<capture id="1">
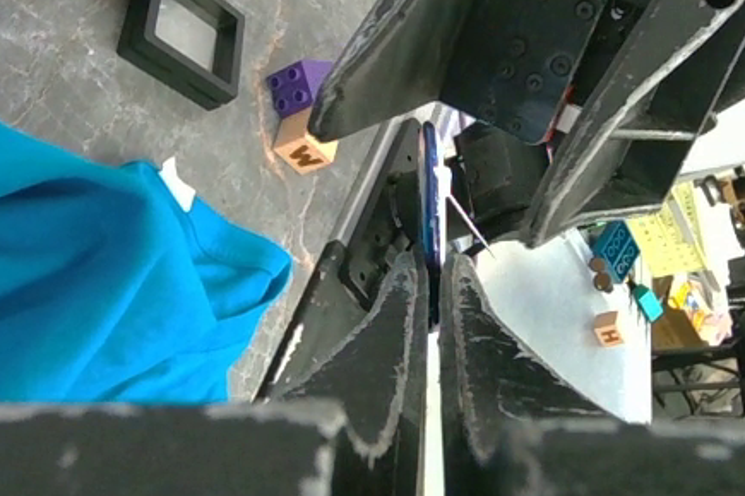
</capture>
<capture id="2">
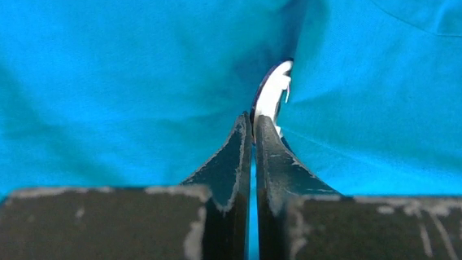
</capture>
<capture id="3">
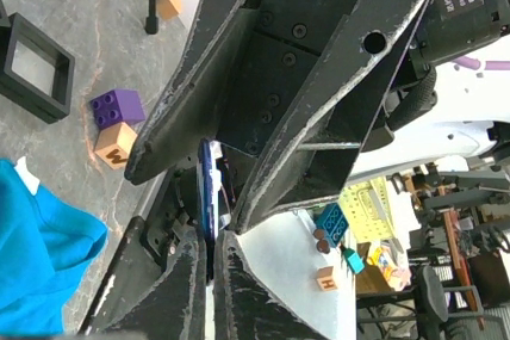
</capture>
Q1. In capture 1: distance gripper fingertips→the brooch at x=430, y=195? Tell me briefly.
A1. Looks like 1.7 cm.

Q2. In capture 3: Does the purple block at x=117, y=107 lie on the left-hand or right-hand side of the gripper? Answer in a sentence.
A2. Pretty sure it's left.

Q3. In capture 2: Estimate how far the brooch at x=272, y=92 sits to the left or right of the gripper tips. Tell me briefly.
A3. Close to 0.8 cm right.

